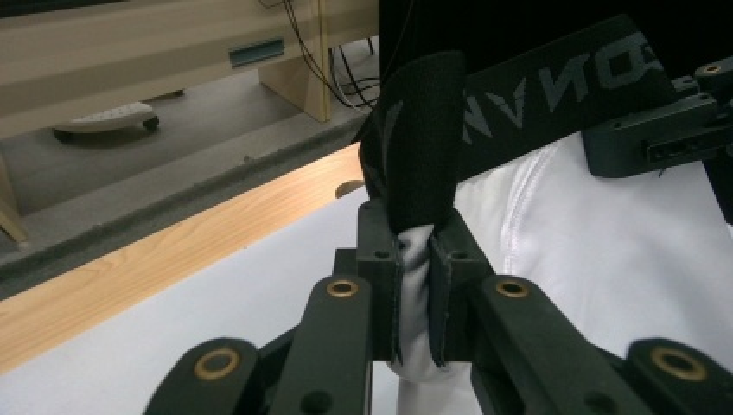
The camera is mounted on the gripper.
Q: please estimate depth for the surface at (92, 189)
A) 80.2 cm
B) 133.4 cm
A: B)
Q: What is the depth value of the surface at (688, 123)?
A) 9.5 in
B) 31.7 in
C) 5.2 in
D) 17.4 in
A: C)
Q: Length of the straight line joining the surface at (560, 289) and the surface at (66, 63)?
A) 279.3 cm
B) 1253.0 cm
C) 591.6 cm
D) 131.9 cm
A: D)
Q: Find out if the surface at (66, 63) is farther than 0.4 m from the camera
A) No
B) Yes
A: B)
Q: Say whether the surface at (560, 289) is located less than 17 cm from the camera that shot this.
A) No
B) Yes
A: B)
